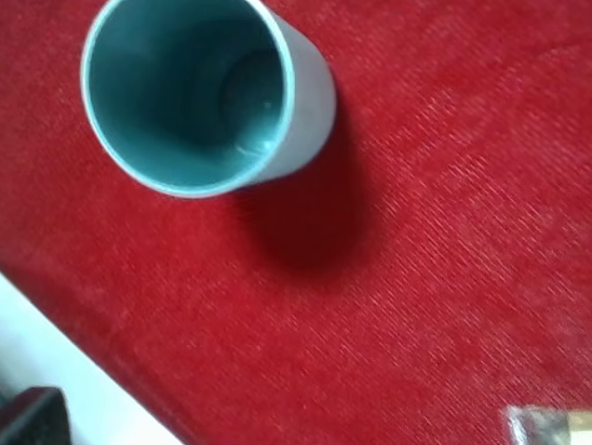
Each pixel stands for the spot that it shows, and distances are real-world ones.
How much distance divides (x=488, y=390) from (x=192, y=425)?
0.147 metres

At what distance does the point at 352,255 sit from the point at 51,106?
16.2 cm

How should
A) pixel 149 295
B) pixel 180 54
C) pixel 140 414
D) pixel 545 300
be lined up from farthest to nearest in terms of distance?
pixel 140 414
pixel 149 295
pixel 545 300
pixel 180 54

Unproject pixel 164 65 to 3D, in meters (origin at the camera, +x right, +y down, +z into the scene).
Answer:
(-0.052, -0.062, 0.307)

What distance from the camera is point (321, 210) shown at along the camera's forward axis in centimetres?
35.5

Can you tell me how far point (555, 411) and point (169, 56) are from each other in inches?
8.74

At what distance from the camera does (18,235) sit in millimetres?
390

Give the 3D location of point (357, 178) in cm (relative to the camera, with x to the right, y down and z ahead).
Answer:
(2.8, -2.0, 35.0)

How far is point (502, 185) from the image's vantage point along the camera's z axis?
1.101 ft

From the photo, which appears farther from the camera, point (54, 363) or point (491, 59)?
point (54, 363)

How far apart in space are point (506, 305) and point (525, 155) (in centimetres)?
6.8

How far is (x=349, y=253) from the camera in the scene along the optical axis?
13.93 inches

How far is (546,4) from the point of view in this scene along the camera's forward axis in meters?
0.325

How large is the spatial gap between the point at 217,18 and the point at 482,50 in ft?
0.380

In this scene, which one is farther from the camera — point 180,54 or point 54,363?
point 54,363

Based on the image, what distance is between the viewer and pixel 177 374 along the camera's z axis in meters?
0.379

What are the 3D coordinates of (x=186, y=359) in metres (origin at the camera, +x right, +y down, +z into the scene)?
(-0.054, 0.067, 0.377)

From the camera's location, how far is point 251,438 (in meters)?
0.375

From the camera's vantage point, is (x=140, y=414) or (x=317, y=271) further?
(x=140, y=414)

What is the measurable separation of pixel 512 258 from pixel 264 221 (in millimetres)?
116

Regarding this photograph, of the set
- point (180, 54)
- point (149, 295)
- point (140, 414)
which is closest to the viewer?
point (180, 54)

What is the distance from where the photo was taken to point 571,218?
331 millimetres

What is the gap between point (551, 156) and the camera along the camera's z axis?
1.083 ft
